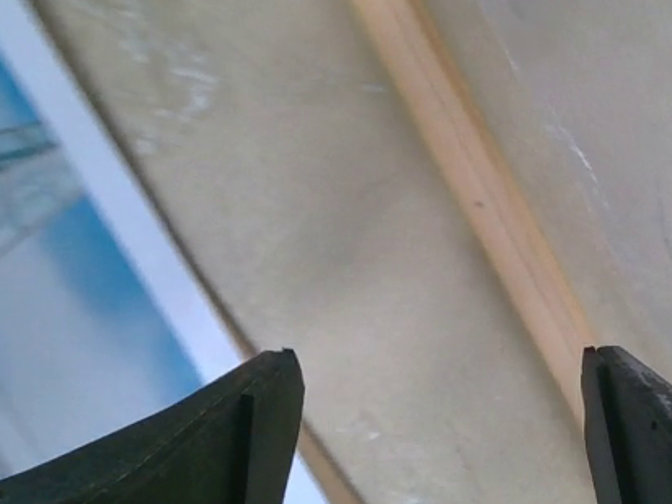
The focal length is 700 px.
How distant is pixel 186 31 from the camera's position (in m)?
0.234

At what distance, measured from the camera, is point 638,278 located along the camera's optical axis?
0.781 ft

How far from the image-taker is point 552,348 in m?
0.245

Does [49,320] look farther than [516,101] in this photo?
Yes

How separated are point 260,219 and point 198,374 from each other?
58mm

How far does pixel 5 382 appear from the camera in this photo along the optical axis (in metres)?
0.259

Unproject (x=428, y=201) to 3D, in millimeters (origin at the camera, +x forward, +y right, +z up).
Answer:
(238, 32, 17)

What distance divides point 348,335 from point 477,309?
0.046 m

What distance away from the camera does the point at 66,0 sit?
23.5cm

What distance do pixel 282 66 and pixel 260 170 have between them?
0.114 feet

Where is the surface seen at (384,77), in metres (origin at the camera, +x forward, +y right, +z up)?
(0.232, 0.016, 0.057)

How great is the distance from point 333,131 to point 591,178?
90 mm

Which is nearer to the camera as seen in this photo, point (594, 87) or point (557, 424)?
point (594, 87)

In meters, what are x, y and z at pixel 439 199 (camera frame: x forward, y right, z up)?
(0.238, 0.036, 0.018)

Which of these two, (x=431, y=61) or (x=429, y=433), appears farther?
(x=429, y=433)

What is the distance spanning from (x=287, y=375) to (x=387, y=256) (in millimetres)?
107

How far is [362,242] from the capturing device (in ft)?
0.796

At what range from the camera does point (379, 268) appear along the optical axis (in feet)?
0.801

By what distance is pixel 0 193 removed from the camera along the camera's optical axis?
248 mm

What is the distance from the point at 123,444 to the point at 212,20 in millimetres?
167

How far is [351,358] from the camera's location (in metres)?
0.251
